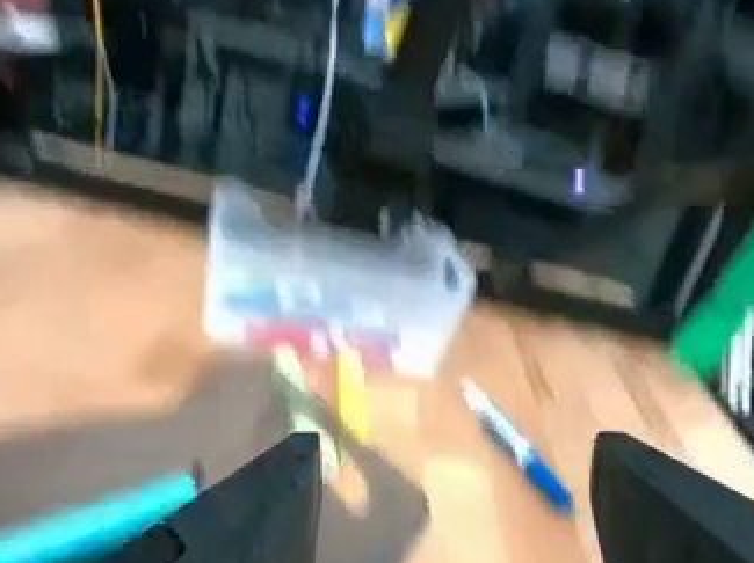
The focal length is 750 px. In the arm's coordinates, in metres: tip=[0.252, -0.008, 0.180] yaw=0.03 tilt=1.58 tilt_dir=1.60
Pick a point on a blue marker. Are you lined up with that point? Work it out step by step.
Blue marker: pixel (499, 429)
Spot straight below the gripper: below the image
Offset right in the image ≈ 0.119 m
Offset up in the image ≈ 0.359 m
Image right, in the arm's axes = (cos(yaw), sin(yaw)) = (cos(0.03), sin(0.03)) = (1.000, 0.030)
Image up, in the arm's axes = (-sin(yaw), cos(yaw)) = (-0.030, 1.000)
Move = offset right × image right + offset up × image up = 0.119 × (1.000, 0.030) + 0.359 × (-0.030, 1.000) = (0.108, 0.363) m
Target = tip + move = (0.252, -0.008) + (0.108, 0.363) = (0.360, 0.355) m
Distance to move = √(0.108² + 0.363²) = 0.379 m
Lined up (within 0.02 m)? 0.379 ≥ 0.02, so no
